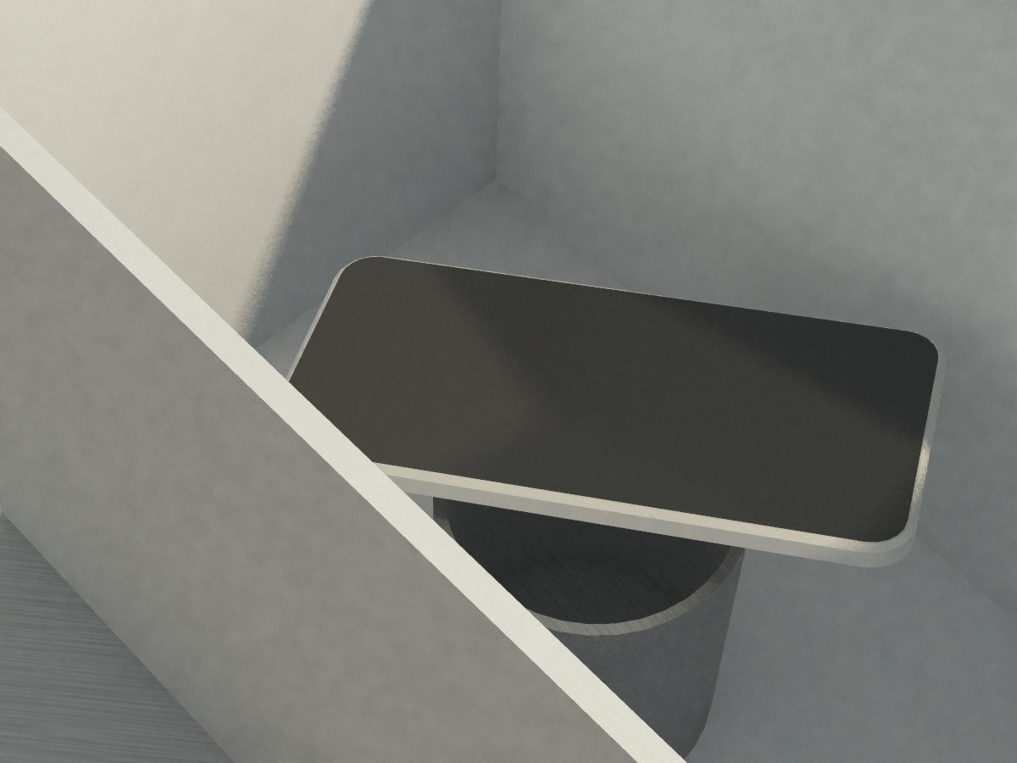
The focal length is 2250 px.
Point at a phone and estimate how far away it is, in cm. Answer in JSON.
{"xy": [630, 407], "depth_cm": 55.2}
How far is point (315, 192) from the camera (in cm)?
66.5
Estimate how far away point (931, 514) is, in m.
0.652
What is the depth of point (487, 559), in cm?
63.6
